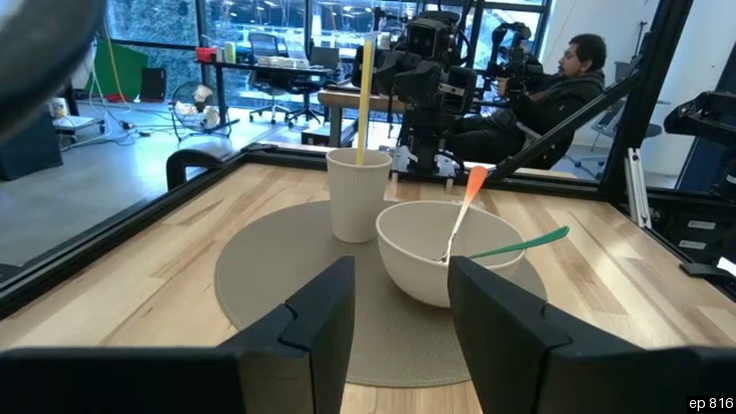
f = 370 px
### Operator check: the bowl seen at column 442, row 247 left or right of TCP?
Going by the photo, right.

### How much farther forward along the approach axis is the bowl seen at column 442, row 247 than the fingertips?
The bowl seen at column 442, row 247 is 30.8 centimetres ahead.

